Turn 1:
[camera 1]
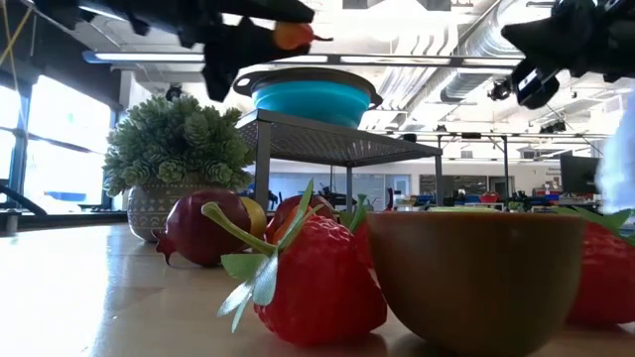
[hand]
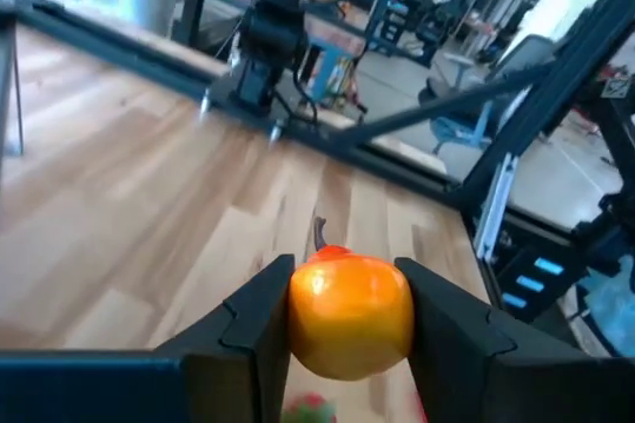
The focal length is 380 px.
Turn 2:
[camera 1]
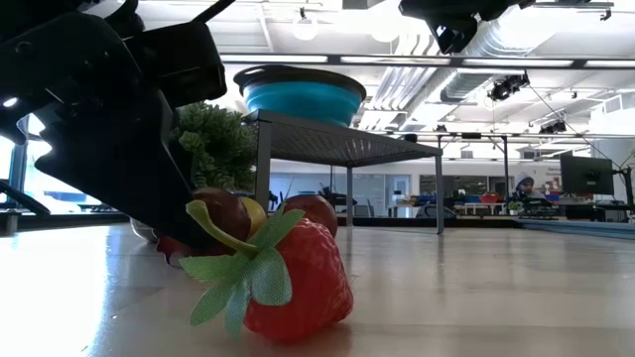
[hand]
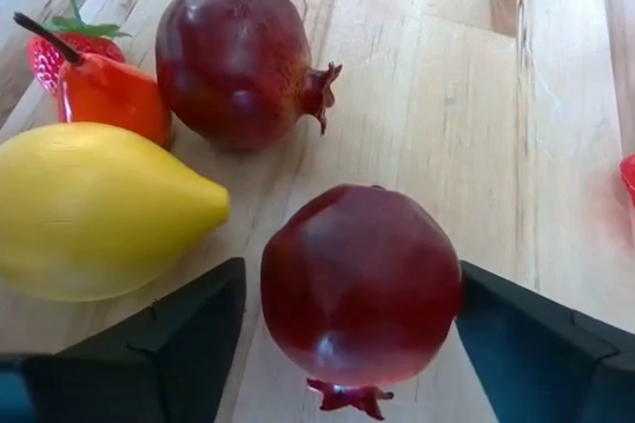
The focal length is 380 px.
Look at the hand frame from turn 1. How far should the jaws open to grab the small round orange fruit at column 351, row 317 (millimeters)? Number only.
30
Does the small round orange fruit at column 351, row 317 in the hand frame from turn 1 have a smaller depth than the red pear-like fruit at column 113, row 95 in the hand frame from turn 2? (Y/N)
Y
